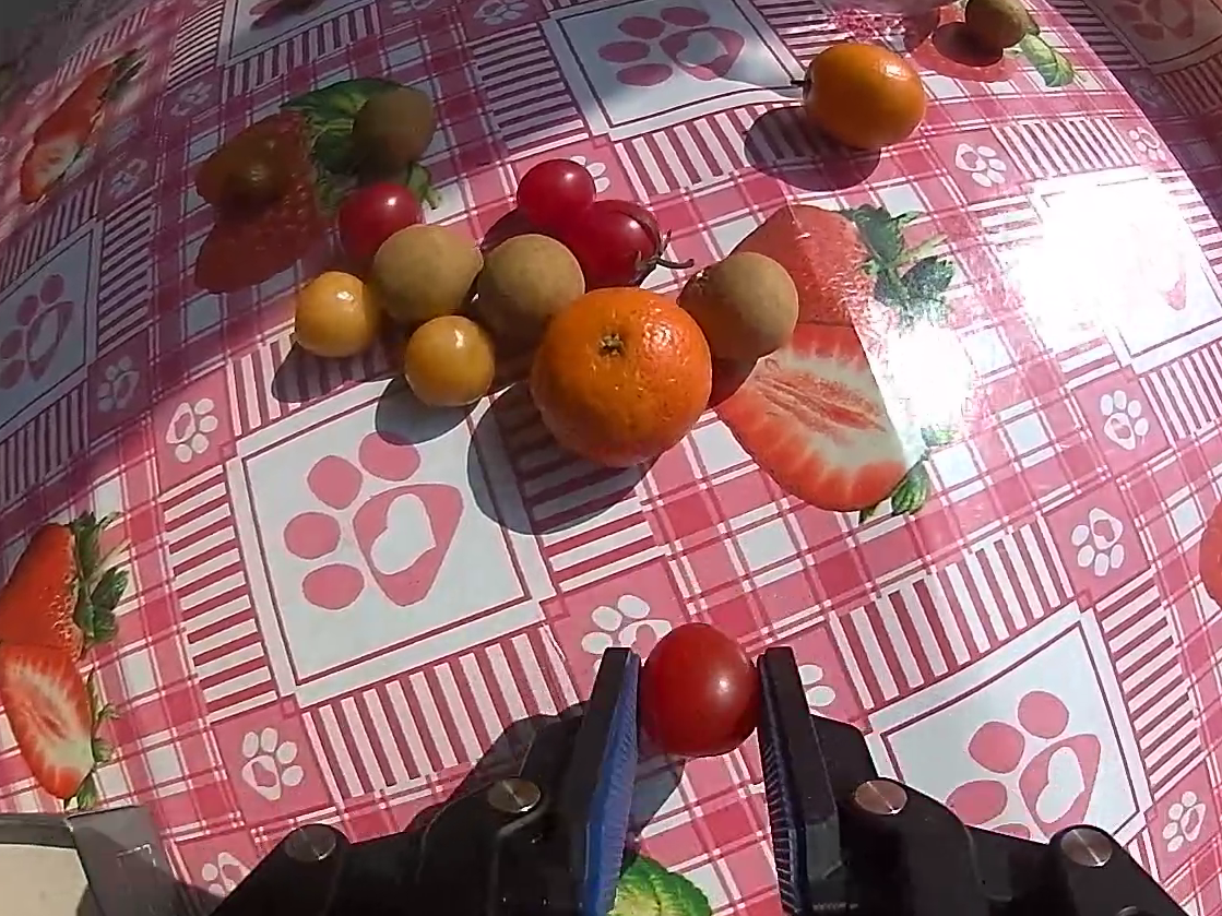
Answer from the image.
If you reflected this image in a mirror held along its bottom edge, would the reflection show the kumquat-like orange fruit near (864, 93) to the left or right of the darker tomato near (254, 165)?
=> Right.
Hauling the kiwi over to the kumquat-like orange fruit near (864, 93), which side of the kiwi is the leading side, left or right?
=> Right.
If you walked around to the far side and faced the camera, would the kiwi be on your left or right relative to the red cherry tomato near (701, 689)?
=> Right.
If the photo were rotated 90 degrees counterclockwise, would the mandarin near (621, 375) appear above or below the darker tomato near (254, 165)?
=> Above.
